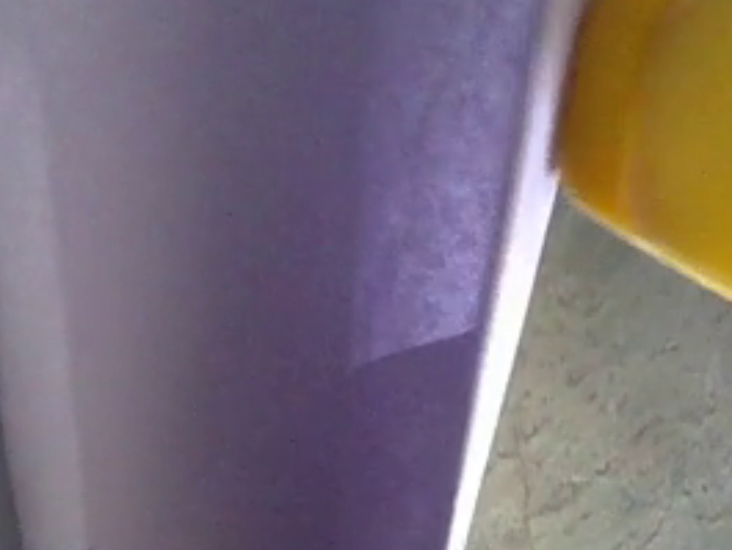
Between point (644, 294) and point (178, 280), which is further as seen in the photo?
point (644, 294)

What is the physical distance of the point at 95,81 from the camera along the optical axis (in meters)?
0.066

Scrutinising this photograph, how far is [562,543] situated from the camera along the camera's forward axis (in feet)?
0.422

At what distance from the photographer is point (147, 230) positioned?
70mm

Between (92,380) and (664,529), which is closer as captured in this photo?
(92,380)

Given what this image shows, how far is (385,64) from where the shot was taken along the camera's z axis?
0.279ft

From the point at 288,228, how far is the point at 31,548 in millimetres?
29

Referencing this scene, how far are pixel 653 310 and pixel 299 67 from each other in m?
0.081

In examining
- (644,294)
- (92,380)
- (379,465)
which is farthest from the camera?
(644,294)

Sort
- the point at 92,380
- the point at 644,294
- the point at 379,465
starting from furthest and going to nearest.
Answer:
the point at 644,294
the point at 379,465
the point at 92,380

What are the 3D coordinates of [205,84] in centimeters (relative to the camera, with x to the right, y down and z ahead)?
(-1.0, -1.2, 7.2)

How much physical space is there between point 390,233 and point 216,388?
0.020m

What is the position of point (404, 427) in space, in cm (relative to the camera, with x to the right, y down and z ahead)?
(0.3, 1.3, 8.9)

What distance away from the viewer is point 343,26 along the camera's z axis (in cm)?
8.1

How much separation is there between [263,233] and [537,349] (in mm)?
51

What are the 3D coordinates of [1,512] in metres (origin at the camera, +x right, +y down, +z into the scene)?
(-0.023, 0.015, 0.066)

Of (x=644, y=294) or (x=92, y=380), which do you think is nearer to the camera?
(x=92, y=380)

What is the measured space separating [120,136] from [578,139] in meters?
0.032

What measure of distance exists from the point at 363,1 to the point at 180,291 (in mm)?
26

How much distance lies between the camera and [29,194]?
0.208 ft

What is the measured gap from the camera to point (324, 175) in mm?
82

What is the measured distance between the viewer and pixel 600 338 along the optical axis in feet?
0.437

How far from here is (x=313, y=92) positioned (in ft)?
0.262
